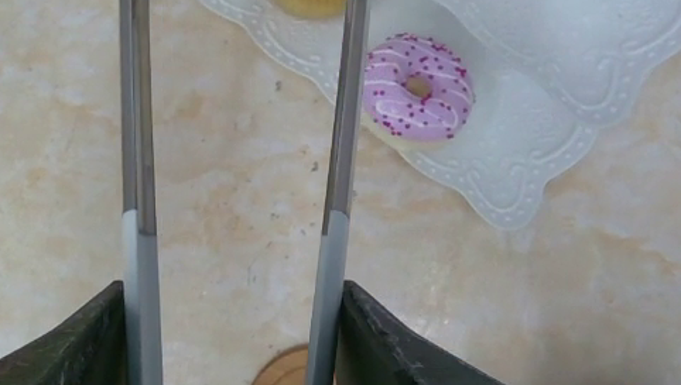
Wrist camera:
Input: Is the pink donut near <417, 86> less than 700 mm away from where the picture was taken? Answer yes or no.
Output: yes
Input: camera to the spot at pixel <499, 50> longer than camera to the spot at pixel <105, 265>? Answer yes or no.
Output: no
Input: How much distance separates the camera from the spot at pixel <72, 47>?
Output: 384 mm
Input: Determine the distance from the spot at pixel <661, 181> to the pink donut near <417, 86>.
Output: 164 mm
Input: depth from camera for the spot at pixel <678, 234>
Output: 397 mm
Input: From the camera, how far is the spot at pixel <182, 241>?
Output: 379 mm
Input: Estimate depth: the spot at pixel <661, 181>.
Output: 399 mm
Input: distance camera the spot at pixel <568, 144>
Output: 381 mm
